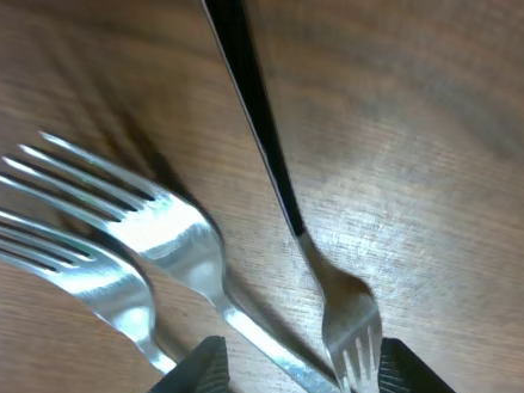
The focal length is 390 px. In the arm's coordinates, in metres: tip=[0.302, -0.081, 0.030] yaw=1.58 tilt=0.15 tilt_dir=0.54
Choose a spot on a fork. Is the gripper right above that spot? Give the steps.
Fork: pixel (32, 245)
Where the gripper would land: (289, 249)
Error right in the picture ≈ -0.083 m
Error up in the picture ≈ 0.005 m
Picture right, in the arm's axes = (cos(yaw), sin(yaw)) = (cos(1.58), sin(1.58)) = (-0.009, 1.000)
Picture up, in the arm's axes = (-sin(yaw), cos(yaw)) = (-1.000, -0.009)
Move = error right × picture right + error up × picture up = -0.083 × (-0.009, 1.000) + 0.005 × (-1.000, -0.009) = (-0.004, -0.083) m
Target = tip + move = (0.302, -0.081) + (-0.004, -0.083) = (0.298, -0.164) m
Distance to move = √((-0.004)² + (-0.083)²) = 0.083 m
Lined up (within 0.02 m)? 0.083 ≥ 0.02, so no
